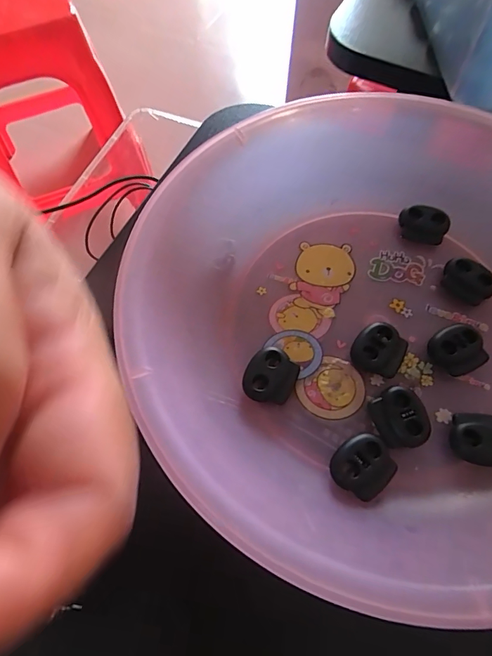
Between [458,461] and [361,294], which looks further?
[361,294]

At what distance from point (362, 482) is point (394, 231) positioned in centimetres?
11.6

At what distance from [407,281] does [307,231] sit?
0.164 feet

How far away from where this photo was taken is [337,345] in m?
0.170

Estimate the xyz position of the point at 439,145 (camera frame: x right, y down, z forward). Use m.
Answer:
(0.085, -0.080, 0.187)

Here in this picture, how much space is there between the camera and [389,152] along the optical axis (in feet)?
0.642

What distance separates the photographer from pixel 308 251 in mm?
191

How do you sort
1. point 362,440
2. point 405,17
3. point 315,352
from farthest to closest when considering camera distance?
point 405,17
point 315,352
point 362,440

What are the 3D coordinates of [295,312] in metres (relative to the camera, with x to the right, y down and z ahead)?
(0.021, -0.007, 0.178)

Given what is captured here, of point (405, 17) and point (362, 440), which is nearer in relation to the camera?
point (362, 440)

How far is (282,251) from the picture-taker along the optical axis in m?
0.193

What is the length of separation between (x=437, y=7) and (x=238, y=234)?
0.207 m

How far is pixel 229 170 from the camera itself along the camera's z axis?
0.178 meters

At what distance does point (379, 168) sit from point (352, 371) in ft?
0.325

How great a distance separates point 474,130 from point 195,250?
0.129m

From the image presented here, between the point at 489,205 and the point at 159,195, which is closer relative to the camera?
the point at 159,195

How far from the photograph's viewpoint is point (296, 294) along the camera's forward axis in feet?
0.596

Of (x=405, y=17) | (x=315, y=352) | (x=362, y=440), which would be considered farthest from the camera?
(x=405, y=17)

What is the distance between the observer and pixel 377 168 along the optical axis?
198 millimetres

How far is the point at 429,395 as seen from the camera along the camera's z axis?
0.162 m

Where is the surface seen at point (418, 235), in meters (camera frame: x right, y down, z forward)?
(0.078, -0.042, 0.192)

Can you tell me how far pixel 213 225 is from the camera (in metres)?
0.183

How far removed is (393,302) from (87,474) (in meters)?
0.142
